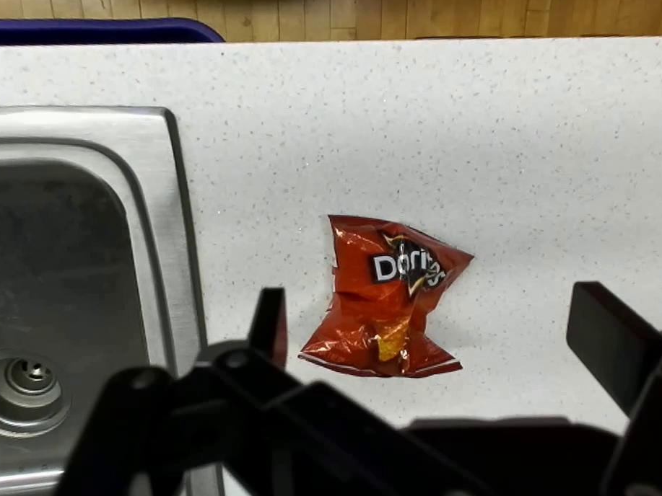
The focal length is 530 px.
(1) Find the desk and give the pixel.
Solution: x=547, y=158
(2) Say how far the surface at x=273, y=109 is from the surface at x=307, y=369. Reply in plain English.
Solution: In the real scene, the surface at x=273, y=109 and the surface at x=307, y=369 are separated by 0.233 metres, point to point.
